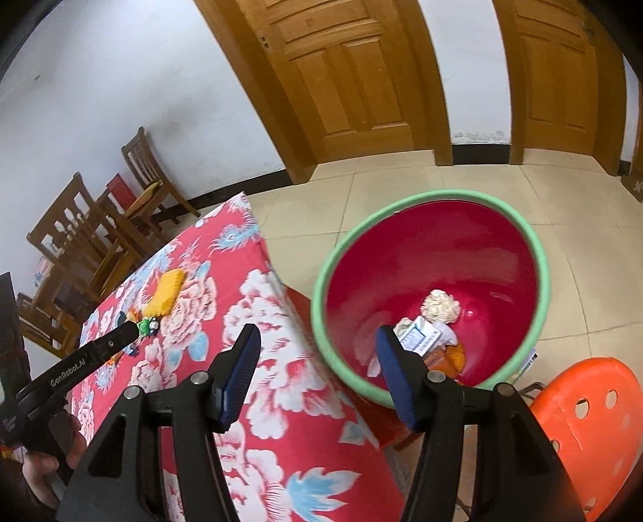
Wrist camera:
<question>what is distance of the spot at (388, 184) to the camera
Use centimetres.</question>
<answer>Roughly 121.1 centimetres</answer>
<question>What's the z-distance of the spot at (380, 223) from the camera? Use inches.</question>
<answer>Roughly 12.1 inches</answer>
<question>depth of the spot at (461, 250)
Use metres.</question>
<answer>Roughly 0.312 metres</answer>
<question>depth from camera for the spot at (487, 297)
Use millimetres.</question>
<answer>Roughly 344 millimetres</answer>
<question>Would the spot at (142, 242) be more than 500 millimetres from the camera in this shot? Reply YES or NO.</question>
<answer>YES</answer>
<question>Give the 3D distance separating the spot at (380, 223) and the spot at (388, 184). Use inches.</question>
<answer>Roughly 40.1 inches</answer>
